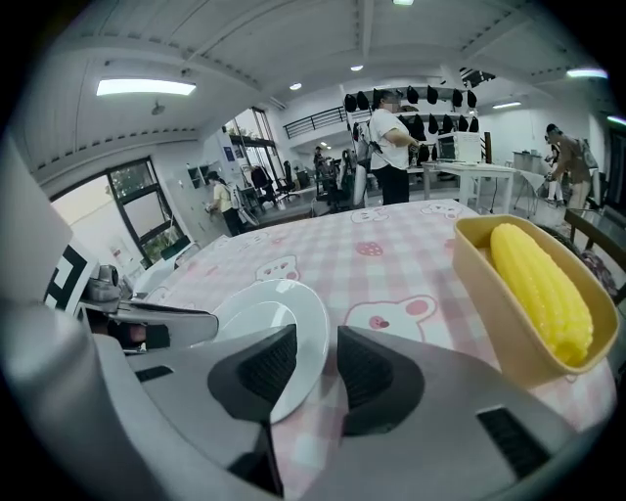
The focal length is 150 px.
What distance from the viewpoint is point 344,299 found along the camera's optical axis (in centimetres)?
14.2

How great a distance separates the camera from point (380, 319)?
0.11 meters

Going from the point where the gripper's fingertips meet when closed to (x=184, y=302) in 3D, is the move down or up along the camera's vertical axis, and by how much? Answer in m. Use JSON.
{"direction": "down", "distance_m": 0.039}

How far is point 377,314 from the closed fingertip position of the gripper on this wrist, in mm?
60

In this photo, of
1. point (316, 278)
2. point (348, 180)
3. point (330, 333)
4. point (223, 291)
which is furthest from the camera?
point (348, 180)

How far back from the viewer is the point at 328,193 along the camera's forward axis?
248.6cm

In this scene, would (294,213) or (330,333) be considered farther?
(294,213)

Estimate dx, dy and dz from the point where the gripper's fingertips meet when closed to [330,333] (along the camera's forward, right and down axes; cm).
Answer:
(0.7, 1.8, 1.2)

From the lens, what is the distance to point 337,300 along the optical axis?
5.66 inches

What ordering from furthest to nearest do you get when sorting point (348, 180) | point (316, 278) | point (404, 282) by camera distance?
point (348, 180) > point (316, 278) > point (404, 282)

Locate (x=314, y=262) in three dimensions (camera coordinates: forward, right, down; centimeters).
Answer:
(21.4, -0.3, 1.3)

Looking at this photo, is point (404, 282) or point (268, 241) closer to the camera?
point (404, 282)

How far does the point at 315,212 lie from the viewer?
9.519 ft

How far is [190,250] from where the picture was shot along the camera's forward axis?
3.268 feet

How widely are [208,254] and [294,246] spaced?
324mm

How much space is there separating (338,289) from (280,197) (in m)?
4.83

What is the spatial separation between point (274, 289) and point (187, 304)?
190 mm

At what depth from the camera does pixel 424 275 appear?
0.13m

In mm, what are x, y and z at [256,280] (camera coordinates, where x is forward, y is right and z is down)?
(217, -93, 40)

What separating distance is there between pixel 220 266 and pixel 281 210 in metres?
3.50

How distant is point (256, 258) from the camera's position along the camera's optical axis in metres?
0.28

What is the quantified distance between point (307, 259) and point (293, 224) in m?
0.20

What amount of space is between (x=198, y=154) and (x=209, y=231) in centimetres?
190.6

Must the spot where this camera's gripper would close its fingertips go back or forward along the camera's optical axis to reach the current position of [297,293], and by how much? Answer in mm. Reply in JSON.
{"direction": "forward", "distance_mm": 52}

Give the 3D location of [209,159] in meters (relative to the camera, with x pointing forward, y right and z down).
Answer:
(2.717, -2.557, -2.276)

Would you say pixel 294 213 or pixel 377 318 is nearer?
pixel 377 318

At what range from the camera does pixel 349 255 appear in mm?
204
